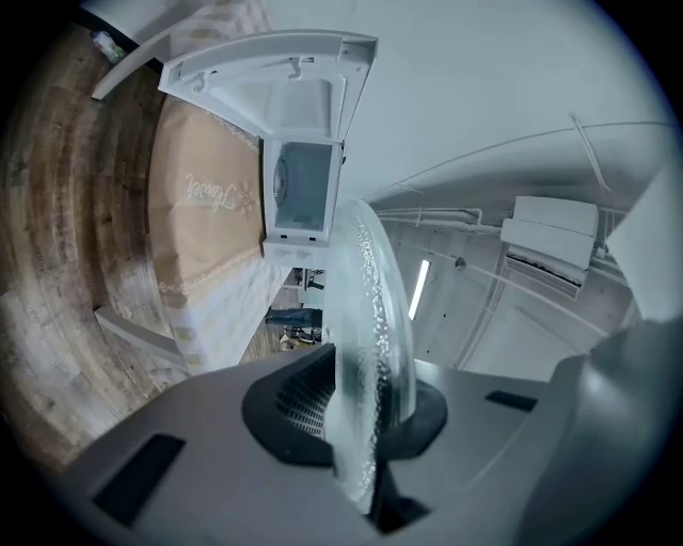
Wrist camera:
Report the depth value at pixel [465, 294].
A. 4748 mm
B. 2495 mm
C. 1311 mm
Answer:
B. 2495 mm
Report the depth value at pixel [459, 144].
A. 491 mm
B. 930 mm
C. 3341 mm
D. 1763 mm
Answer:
B. 930 mm
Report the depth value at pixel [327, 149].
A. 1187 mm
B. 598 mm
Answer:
B. 598 mm
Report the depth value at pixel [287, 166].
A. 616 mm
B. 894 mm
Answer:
A. 616 mm
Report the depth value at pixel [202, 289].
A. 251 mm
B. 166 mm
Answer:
A. 251 mm
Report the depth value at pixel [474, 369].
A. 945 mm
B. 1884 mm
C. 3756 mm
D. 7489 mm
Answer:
B. 1884 mm
